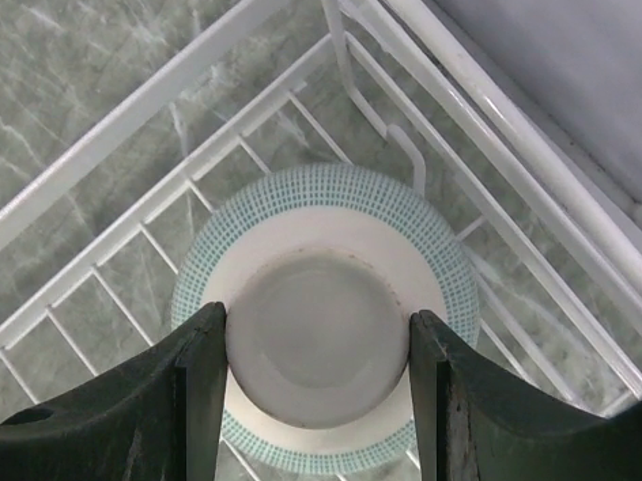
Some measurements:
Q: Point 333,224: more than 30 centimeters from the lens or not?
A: nope
